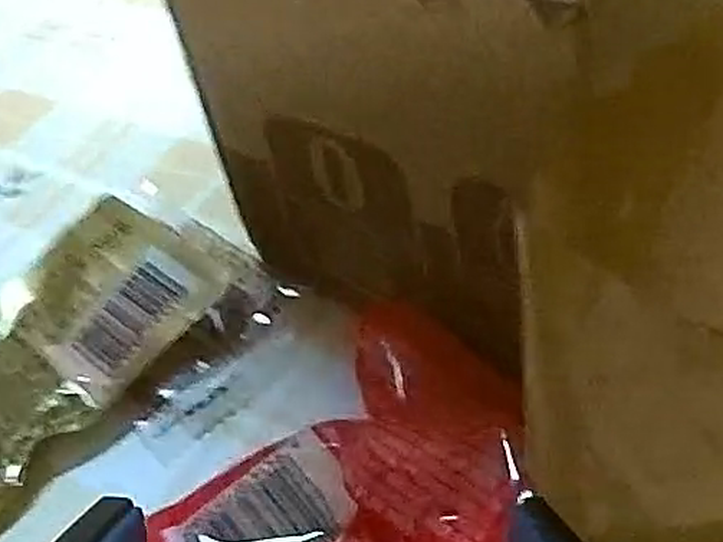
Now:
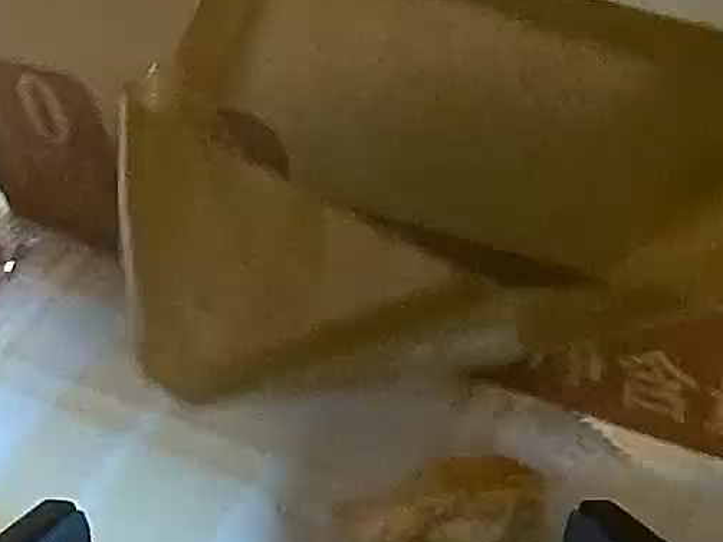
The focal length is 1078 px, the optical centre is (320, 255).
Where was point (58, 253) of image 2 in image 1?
[310, 309]
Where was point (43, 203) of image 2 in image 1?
[313, 262]
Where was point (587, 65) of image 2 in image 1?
out of view
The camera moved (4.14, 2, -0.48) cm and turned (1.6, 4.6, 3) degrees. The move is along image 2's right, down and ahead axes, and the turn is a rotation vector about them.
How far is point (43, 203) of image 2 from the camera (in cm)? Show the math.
Match in image 1: (313, 262)
Lens distortion: small
Corrected for the turn = (313, 262) rotated by (-1.6, -4.6, -3) degrees = (227, 295)
Shift in x = 227 - 43 = 184 px
Pixels from centre = 227 - 320 = -93 px
Depth = (focal length * move right - pixels from centre * move ahead) / shift = (1078 * 4.14 - (-93) * (-0.48)) / 184 = (4462.92 - 44.64) / 184 = 4418.28 / 184 = 24.0 cm
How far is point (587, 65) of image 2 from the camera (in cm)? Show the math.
Match in image 1: out of view, so can't triangulate
Depth by eye ≈ 12.2 cm
